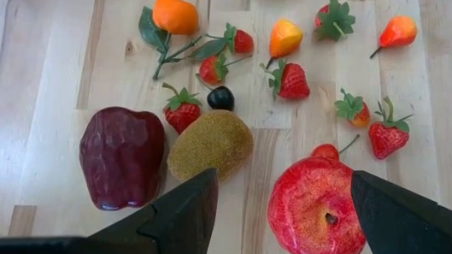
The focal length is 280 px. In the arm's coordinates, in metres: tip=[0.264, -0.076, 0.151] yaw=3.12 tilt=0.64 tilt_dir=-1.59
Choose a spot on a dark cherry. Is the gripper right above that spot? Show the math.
Dark cherry: pixel (220, 99)
Going straight down, the gripper lands at: (276, 196)
Gap right in the picture: about -0.047 m
Gap up in the picture: about 0.089 m
Picture right, in the arm's axes = (cos(yaw), sin(yaw)) = (cos(3.12), sin(3.12)) = (-1.000, 0.022)
Picture up, in the arm's axes = (-sin(yaw), cos(yaw)) = (-0.022, -1.000)
Move = gap right * picture right + gap up * picture up = -0.047 * (-1.000, 0.022) + 0.089 * (-0.022, -1.000) = (0.045, -0.090) m
New position = tip + move = (0.264, -0.076) + (0.045, -0.090) = (0.309, -0.166) m
Distance to move = sqrt(0.045^2 + (-0.090)^2) = 0.101 m
Lined up (within 0.02 m)? 0.101 >= 0.02, so no
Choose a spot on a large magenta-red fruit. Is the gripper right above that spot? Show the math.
Large magenta-red fruit: pixel (312, 214)
Going straight down, the gripper lands at: (276, 196)
Gap right in the picture: about 0.023 m
Gap up in the picture: about -0.013 m
Picture right, in the arm's axes = (cos(yaw), sin(yaw)) = (cos(3.12), sin(3.12)) = (-1.000, 0.022)
Picture up, in the arm's axes = (-sin(yaw), cos(yaw)) = (-0.022, -1.000)
Move = gap right * picture right + gap up * picture up = 0.023 * (-1.000, 0.022) + (-0.013) * (-0.022, -1.000) = (-0.023, 0.014) m
New position = tip + move = (0.264, -0.076) + (-0.023, 0.014) = (0.241, -0.062) m
Distance to move = sqrt((-0.023)^2 + 0.014^2) = 0.027 m
Lined up (within 0.02 m)? 0.027 >= 0.02, so no
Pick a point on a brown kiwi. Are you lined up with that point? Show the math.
Brown kiwi: pixel (213, 144)
Going straight down, the gripper lands at: (276, 196)
Gap right in the picture: about -0.047 m
Gap up in the picture: about 0.039 m
Picture right, in the arm's axes = (cos(yaw), sin(yaw)) = (cos(3.12), sin(3.12)) = (-1.000, 0.022)
Picture up, in the arm's axes = (-sin(yaw), cos(yaw)) = (-0.022, -1.000)
Move = gap right * picture right + gap up * picture up = -0.047 * (-1.000, 0.022) + 0.039 * (-0.022, -1.000) = (0.046, -0.040) m
New position = tip + move = (0.264, -0.076) + (0.046, -0.040) = (0.310, -0.116) m
Distance to move = sqrt(0.046^2 + (-0.040)^2) = 0.061 m
Lined up (within 0.02 m)? 0.061 >= 0.02, so no
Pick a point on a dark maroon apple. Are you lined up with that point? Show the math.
Dark maroon apple: pixel (122, 144)
Going straight down, the gripper lands at: (276, 196)
Gap right in the picture: about -0.115 m
Gap up in the picture: about 0.039 m
Picture right, in the arm's axes = (cos(yaw), sin(yaw)) = (cos(3.12), sin(3.12)) = (-1.000, 0.022)
Picture up, in the arm's axes = (-sin(yaw), cos(yaw)) = (-0.022, -1.000)
Move = gap right * picture right + gap up * picture up = -0.115 * (-1.000, 0.022) + 0.039 * (-0.022, -1.000) = (0.114, -0.042) m
New position = tip + move = (0.264, -0.076) + (0.114, -0.042) = (0.378, -0.118) m
Distance to move = sqrt(0.114^2 + (-0.042)^2) = 0.121 m
Lined up (within 0.02 m)? 0.121 >= 0.02, so no
